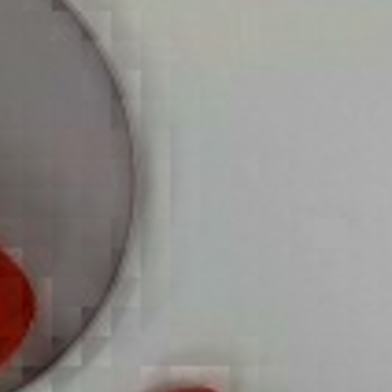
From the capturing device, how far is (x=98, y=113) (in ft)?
1.67

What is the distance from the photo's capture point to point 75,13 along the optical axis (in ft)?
1.68

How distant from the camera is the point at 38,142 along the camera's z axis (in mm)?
508

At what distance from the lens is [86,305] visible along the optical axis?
0.51 m

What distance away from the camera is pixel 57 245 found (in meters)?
0.51

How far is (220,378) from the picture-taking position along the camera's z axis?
0.51 metres
